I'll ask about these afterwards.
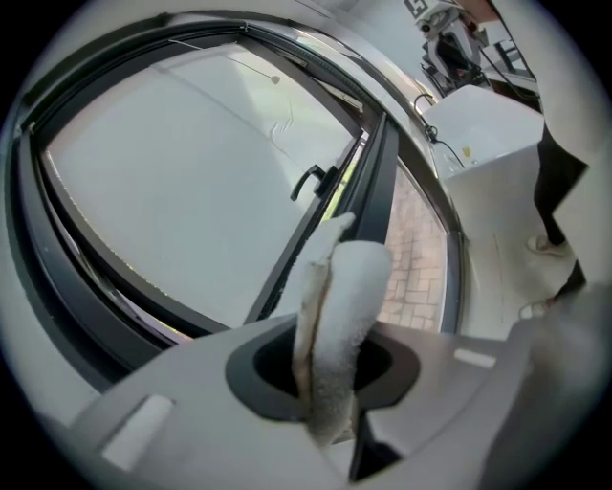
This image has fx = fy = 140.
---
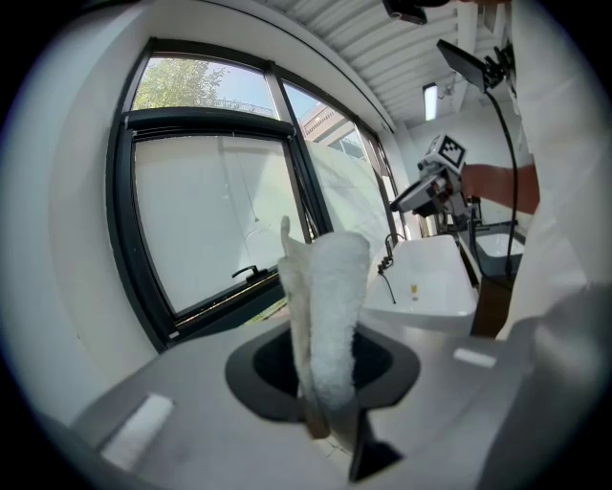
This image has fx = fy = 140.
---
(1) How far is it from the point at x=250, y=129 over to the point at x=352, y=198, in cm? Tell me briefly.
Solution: It's about 95.9 centimeters.
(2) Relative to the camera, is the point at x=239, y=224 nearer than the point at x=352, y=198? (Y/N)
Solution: Y
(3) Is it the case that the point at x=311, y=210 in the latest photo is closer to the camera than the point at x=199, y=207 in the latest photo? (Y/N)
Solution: N
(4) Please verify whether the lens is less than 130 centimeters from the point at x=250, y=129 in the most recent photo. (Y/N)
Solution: Y
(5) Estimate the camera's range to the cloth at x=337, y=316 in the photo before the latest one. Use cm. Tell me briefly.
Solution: Close to 7.4 centimeters.
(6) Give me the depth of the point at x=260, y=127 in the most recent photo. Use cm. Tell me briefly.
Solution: It's 61.4 centimeters away.
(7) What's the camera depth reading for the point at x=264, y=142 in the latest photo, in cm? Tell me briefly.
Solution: The depth is 68.8 centimeters.
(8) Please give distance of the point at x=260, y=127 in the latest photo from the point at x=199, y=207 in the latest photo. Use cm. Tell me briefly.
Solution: Close to 50.7 centimeters.
